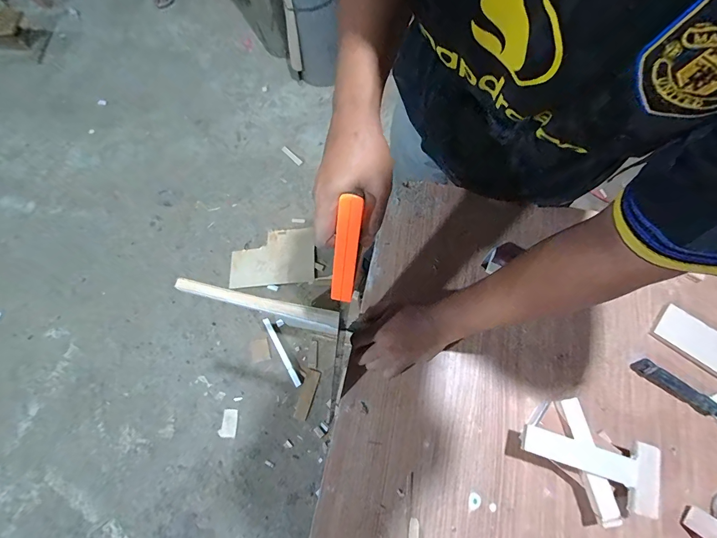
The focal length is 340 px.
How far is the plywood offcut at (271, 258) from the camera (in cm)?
137.6
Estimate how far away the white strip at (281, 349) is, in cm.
126.6
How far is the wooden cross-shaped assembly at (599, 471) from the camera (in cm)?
44.6
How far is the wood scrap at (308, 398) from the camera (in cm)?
120.7
